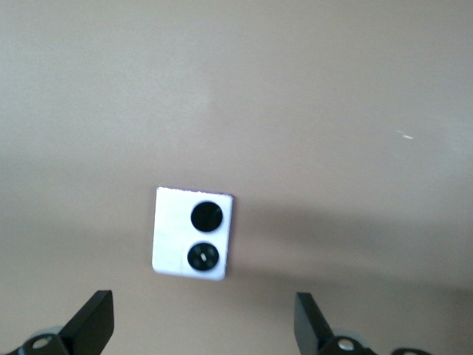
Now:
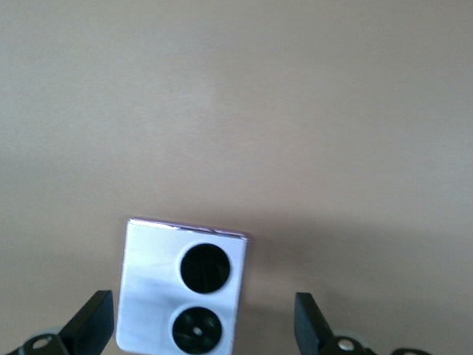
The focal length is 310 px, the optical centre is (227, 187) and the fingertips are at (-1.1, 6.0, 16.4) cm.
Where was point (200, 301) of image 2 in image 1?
[204, 237]
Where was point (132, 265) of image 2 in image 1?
[161, 216]
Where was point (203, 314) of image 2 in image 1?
[206, 245]
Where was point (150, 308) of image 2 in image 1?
[173, 243]
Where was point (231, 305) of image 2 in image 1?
[224, 240]
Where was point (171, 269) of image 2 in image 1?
[185, 218]
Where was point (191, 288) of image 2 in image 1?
[198, 229]
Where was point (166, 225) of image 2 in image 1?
[181, 190]
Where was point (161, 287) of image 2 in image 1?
[179, 229]
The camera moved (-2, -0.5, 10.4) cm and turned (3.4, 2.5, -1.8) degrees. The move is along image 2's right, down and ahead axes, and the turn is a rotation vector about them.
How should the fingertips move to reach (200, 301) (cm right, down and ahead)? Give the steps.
Same point in image 1: (204, 237)
Lens distortion: small
Corrected for the turn = (204, 237) rotated by (-3.4, -2.5, 1.8) degrees = (188, 255)
Parallax in y = 255 − 301 = -46 px
Pixels from centre = 255 − 187 = 68 px
Depth = (focal length × move down − pixels from centre × move ahead) / parallax = (310 × (-0.5) − 68 × 10.4) / (-46) = (-155 − 707.2) / (-46) = -862.2 / (-46) = 18.7 cm
Right of the camera = (x − centre x) × depth / focal length = (200 − 227) × 18.7 / 310 = -1.6 cm
Down from the camera = (y − centre y) × depth / focal length = (301 − 187) × 18.7 / 310 = 6.9 cm
Offset = (right, down, depth) − fingertips = (-1.6, 6.9, 18.7) − (-1.1, 6.0, 16.4) = (-0.5, 0.9, 2.3) cm
Between the fingers? no
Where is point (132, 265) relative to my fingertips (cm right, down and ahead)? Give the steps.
Same point in image 1: (161, 216)
Lens distortion: small
Corrected for the turn = (161, 216) rotated by (-3.4, -2.5, 1.8) degrees = (145, 233)
Parallax in y = 233 − 265 = -32 px
Pixels from centre = 233 − 187 = 46 px
Depth = (focal length × move down − pixels from centre × move ahead) / parallax = (310 × (-0.5) − 46 × 10.4) / (-32) = (-155 − 478.4) / (-32) = -633.4 / (-32) = 19.8 cm
Right of the camera = (x − centre x) × depth / focal length = (132 − 227) × 19.8 / 310 = -6.1 cm
Down from the camera = (y − centre y) × depth / focal length = (265 − 187) × 19.8 / 310 = 5.0 cm
Offset = (right, down, depth) − fingertips = (-6.1, 5.0, 19.8) − (-1.1, 6.0, 16.4) = (-5.0, -1.0, 3.4) cm
Between the fingers? no
